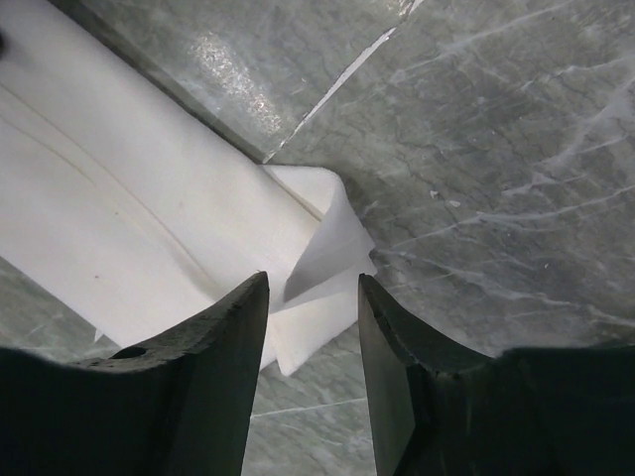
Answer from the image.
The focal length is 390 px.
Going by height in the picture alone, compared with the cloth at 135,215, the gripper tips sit lower.
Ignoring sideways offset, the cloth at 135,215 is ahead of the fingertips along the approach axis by 2.7 inches.
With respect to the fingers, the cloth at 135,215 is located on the left.
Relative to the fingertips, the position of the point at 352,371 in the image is lower.
